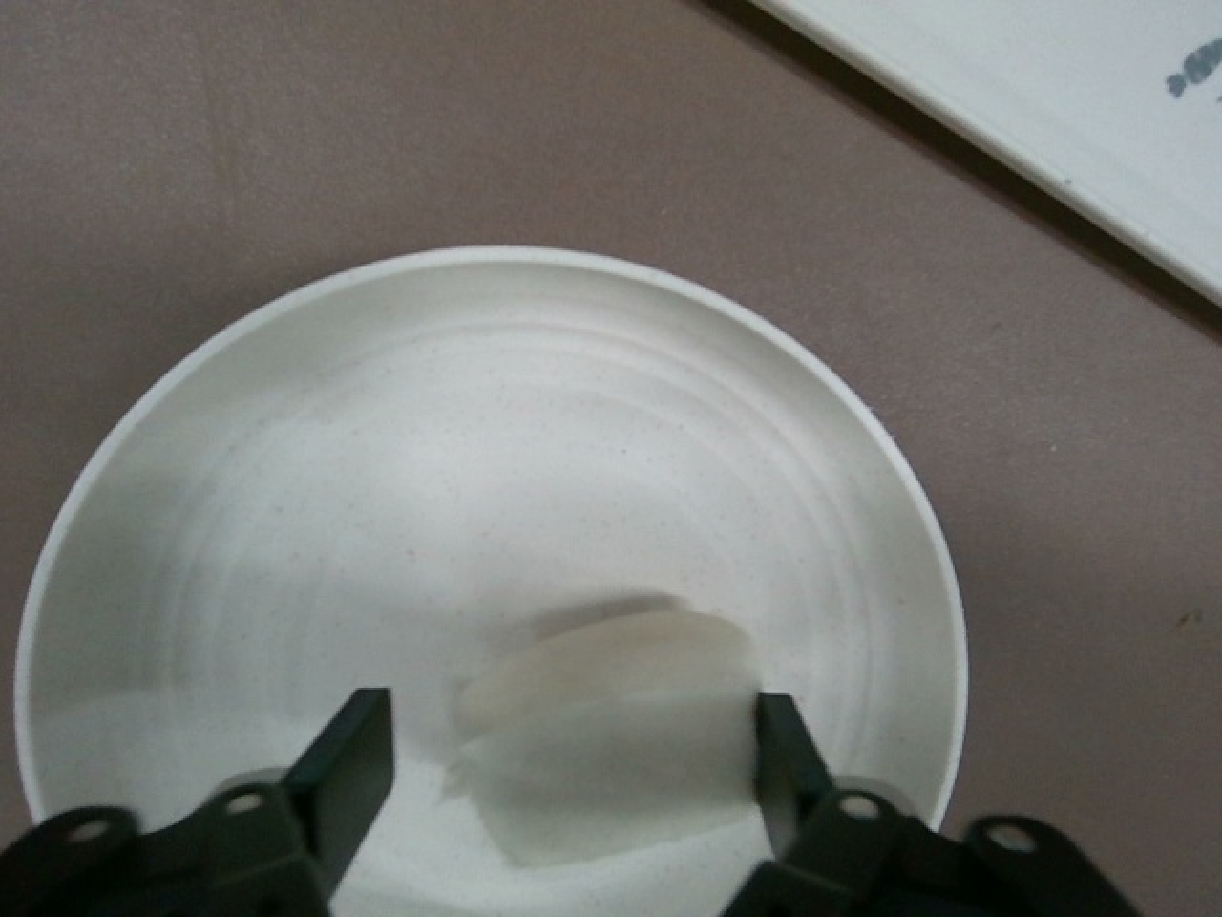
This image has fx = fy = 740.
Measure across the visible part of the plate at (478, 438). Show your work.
Actual size ≈ 18.6 cm
Opposite edges: (33, 581), (955, 581)
Size in pixels = 955 − 33 = 922 px
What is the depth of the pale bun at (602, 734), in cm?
15.4
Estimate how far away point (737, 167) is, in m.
0.165
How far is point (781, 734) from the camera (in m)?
0.133
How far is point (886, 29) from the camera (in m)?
0.161
